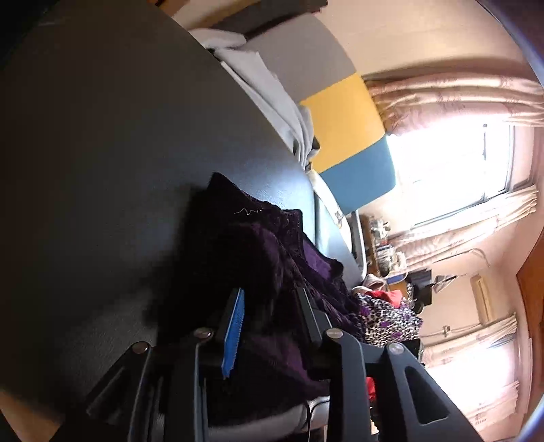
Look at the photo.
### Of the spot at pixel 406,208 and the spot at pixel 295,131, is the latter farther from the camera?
no

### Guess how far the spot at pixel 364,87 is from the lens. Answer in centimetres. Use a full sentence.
From the viewpoint of this photo, the spot at pixel 364,87 is 74.2 cm away.

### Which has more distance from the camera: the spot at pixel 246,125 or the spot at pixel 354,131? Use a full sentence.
Of the spot at pixel 354,131 and the spot at pixel 246,125, the more remote from the camera is the spot at pixel 354,131.

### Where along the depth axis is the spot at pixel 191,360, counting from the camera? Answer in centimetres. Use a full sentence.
The distance from the camera to the spot at pixel 191,360 is 6.1 cm.

